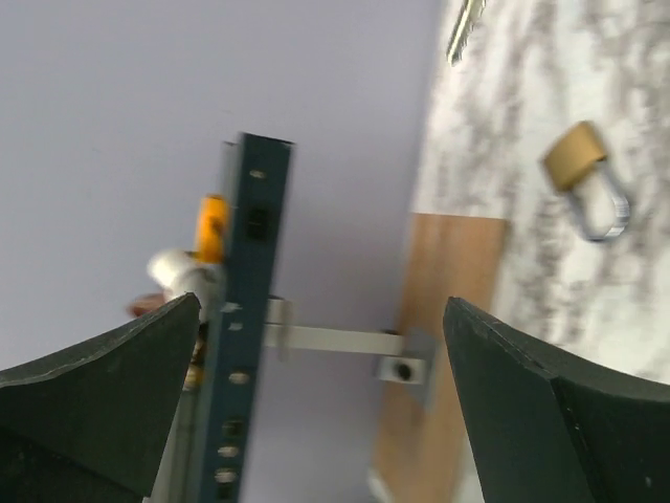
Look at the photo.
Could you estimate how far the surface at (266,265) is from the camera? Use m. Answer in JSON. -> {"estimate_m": 0.344}
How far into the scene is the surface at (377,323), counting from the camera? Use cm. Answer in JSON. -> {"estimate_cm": 71.7}
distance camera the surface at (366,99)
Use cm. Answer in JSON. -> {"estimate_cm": 67.1}
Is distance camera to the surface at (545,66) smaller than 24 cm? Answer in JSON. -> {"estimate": false}
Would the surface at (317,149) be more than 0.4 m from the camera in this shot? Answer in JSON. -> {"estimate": true}
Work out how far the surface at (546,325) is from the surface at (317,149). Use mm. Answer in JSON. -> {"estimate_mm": 422}
